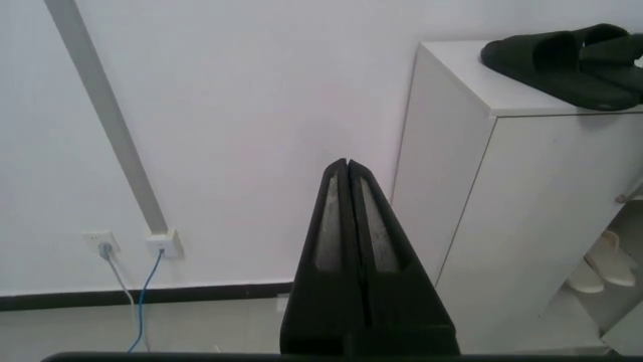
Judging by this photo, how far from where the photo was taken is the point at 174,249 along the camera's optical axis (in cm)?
92.6

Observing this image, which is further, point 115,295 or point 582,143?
point 115,295

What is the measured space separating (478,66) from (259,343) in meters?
0.959

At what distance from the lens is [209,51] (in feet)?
2.065

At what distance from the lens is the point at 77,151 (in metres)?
0.749

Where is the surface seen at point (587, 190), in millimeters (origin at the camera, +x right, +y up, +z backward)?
(401, -7, -490)

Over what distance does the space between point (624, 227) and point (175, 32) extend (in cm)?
112.1

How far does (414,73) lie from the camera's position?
0.669 metres

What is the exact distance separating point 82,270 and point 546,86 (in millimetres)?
1245

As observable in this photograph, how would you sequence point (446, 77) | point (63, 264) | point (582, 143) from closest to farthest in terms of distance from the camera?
point (582, 143) → point (446, 77) → point (63, 264)

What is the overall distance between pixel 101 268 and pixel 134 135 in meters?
0.529

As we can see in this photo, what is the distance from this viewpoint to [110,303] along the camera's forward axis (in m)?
1.102

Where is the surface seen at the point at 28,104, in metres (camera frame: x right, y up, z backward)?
(-0.601, 0.169, -0.676)

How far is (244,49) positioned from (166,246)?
591 millimetres

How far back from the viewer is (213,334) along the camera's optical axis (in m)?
1.050

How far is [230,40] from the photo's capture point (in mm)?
620

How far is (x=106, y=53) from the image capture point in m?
0.621

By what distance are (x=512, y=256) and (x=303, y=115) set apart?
49.3 cm

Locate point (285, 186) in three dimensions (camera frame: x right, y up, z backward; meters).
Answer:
(-0.088, -0.002, -0.846)

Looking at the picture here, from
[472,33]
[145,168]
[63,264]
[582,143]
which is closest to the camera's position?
[582,143]

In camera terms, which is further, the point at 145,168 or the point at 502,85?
the point at 145,168

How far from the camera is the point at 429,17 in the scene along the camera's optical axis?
61.6cm

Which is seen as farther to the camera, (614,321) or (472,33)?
(614,321)
